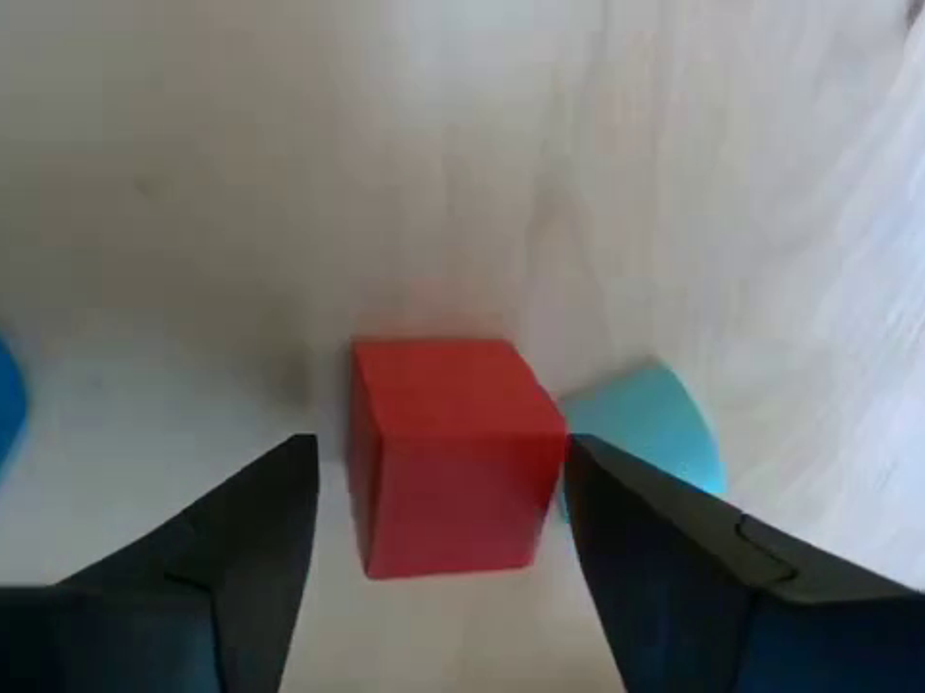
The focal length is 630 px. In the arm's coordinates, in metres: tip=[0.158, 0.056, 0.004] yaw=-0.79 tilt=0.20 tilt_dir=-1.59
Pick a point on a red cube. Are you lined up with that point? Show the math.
Red cube: at (451, 453)
Spot straight below the gripper: (442, 456)
Error right in the picture ≈ -0.001 m
Error up in the picture ≈ 0.011 m
Picture right, in the arm's axes = (cos(yaw), sin(yaw)) = (cos(-0.79), sin(-0.79)) = (0.704, -0.710)
Picture up, in the arm's axes = (-sin(yaw), cos(yaw)) = (0.710, 0.704)
Move = error right × picture right + error up × picture up = -0.001 × (0.704, -0.710) + 0.011 × (0.710, 0.704) = (0.007, 0.008) m
Target = tip + move = (0.158, 0.056) + (0.007, 0.008) = (0.165, 0.064) m
Distance to move = √(0.007² + 0.008²) = 0.011 m
Lined up (within 0.02 m)? 0.011 < 0.02, so yes
